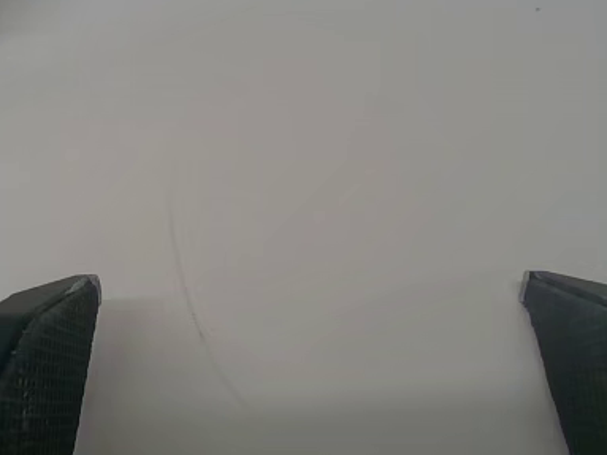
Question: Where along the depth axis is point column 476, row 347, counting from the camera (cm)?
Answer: Approximately 10.3 cm.

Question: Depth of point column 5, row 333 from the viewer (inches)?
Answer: I'd estimate 2.8 in.

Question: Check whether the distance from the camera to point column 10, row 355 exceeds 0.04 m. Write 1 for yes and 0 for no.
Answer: 1

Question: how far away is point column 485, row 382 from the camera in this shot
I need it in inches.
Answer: It's 3.9 in away.

